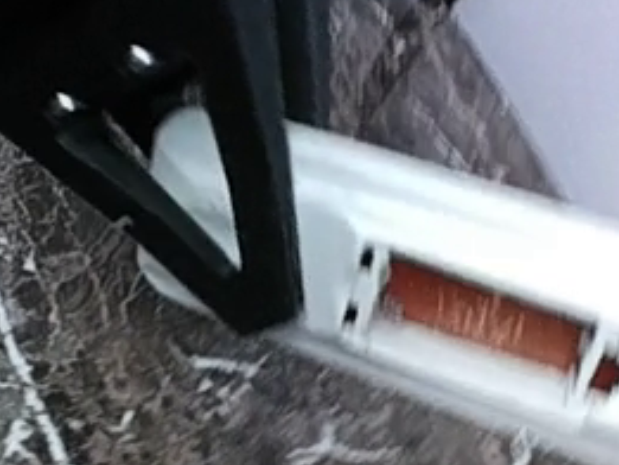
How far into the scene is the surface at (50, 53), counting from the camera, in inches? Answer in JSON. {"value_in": 6.0}
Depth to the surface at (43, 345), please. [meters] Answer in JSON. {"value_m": 0.374}
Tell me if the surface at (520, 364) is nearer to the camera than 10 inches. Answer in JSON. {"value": true}
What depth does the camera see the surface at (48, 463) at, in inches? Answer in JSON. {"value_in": 13.4}
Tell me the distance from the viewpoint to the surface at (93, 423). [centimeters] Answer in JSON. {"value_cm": 36.4}
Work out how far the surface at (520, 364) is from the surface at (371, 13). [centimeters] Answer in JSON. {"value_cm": 63.7}
